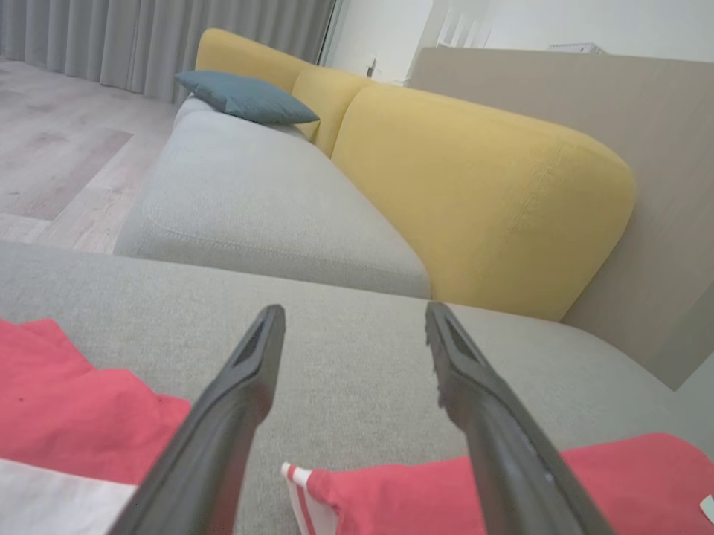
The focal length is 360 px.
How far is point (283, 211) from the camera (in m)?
0.665
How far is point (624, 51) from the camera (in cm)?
106.2
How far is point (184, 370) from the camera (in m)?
0.258
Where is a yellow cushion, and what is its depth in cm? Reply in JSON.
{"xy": [503, 192], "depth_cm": 67.0}
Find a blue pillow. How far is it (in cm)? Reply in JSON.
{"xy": [245, 97], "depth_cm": 146.5}
